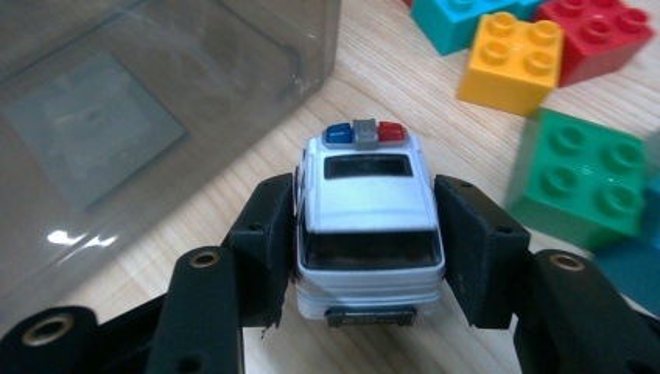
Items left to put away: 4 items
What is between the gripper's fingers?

A white toy police car

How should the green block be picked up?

Grip it by two opposite flat sides, taking care not to knock the blocks next to it.

Which of the spot at 366,183 and the spot at 49,183 is at the front, depth-wise?

The spot at 366,183.

Give the depth of the toy police car near 366,211 relative to the camera. [centimetres]

About 8.0 centimeters.

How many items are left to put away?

4 items

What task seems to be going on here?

A toy police car is being picked up or put down on the table, next to a clear plastic container.

